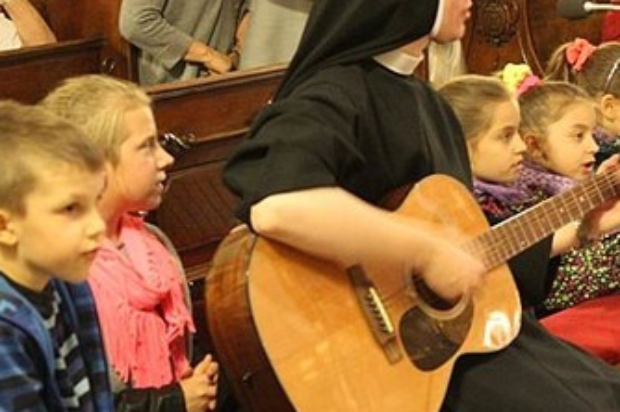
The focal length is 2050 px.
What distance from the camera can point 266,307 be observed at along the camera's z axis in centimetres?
354

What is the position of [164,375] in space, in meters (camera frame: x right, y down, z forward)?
(-0.28, 0.32, 3.91)

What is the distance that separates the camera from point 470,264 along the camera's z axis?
146 inches

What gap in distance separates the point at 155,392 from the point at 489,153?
43.6 inches

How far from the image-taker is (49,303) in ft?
10.4

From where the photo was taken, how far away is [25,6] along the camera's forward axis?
6.78m

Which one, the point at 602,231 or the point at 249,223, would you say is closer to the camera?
the point at 249,223

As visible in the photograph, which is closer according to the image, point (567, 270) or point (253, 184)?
point (253, 184)

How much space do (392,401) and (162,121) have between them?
1.72m

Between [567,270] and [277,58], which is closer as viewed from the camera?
[567,270]

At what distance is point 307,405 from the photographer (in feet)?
11.7

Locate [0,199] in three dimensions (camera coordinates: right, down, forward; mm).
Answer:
(-464, -10, 3073)

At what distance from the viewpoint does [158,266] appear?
13.1 ft

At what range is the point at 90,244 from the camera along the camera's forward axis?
3082 millimetres

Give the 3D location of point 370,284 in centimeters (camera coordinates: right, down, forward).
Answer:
(11, 14, 368)

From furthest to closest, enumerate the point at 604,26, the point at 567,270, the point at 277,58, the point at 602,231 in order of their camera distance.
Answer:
1. the point at 604,26
2. the point at 277,58
3. the point at 567,270
4. the point at 602,231

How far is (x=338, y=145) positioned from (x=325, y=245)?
0.24 meters

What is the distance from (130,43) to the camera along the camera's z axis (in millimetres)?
6620

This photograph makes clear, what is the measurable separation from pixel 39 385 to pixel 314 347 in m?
0.68

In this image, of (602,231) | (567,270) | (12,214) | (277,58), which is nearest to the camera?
(12,214)

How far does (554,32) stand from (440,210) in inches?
182

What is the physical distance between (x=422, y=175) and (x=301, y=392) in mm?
571

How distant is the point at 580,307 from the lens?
5.17 meters
